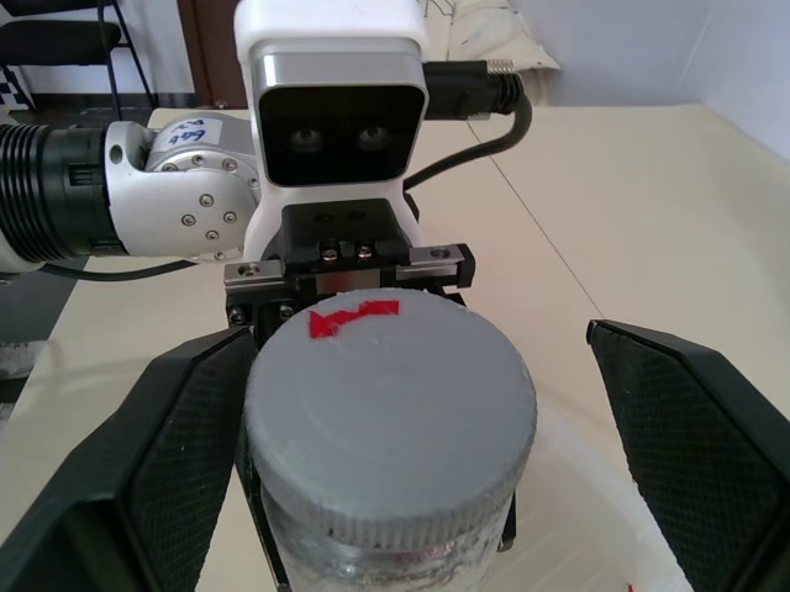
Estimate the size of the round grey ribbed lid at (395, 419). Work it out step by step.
Actual span: about 4.5 cm
Endpoints: (246, 419), (536, 419)
Span in pixels = 536 - 246 = 290 px
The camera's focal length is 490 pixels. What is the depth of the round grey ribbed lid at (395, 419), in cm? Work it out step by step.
Distance from the camera = focal length * actual span / span in pixels = 490 * 4.5 / 290 = 7.6 cm
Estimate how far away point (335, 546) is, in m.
0.07
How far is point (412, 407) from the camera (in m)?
0.07
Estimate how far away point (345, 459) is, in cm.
6.7
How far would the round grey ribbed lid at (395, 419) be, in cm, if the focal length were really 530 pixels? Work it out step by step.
Distance from the camera = focal length * actual span / span in pixels = 530 * 4.5 / 290 = 8.2 cm
